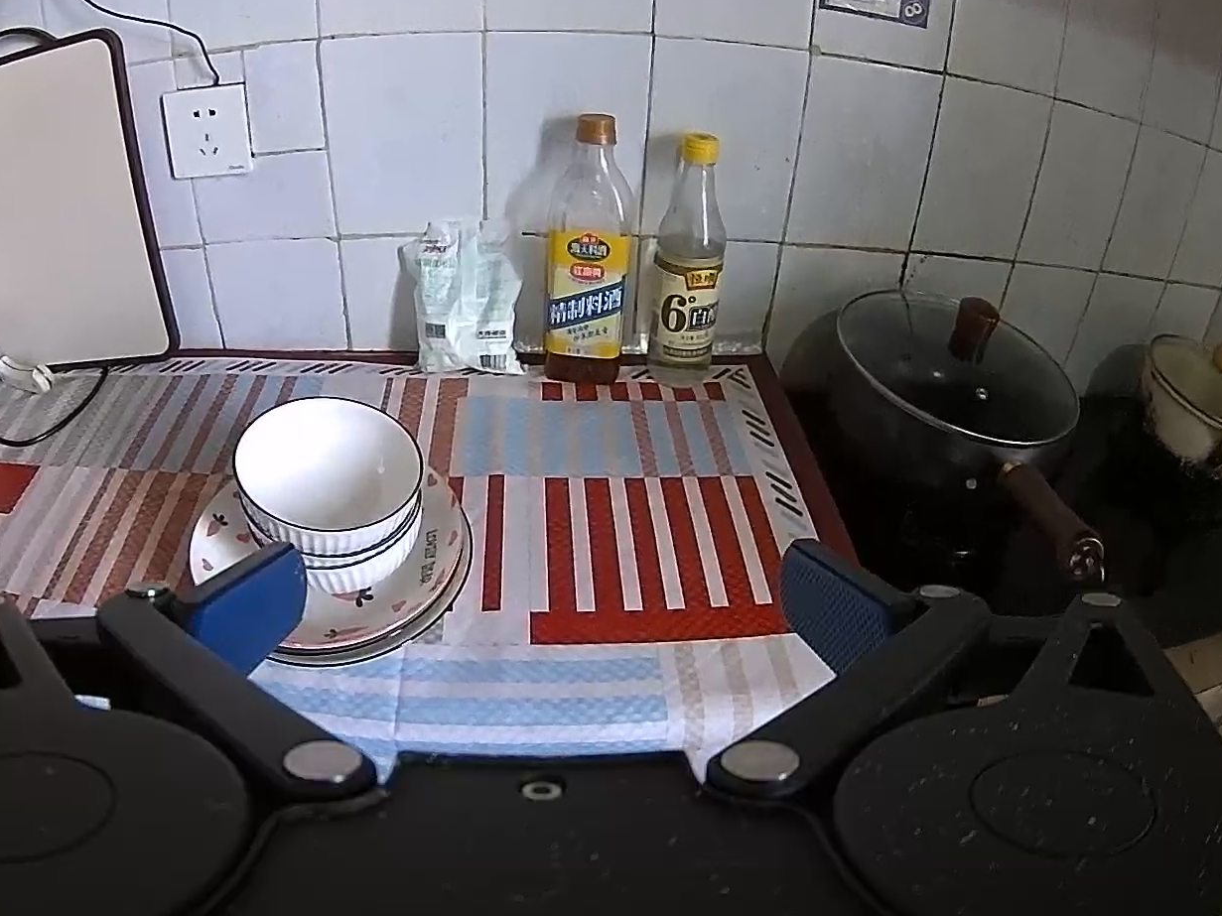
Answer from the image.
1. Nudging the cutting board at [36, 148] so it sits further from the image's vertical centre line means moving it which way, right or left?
Left.
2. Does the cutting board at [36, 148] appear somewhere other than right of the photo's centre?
Yes.
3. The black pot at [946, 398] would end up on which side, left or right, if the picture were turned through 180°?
Left.
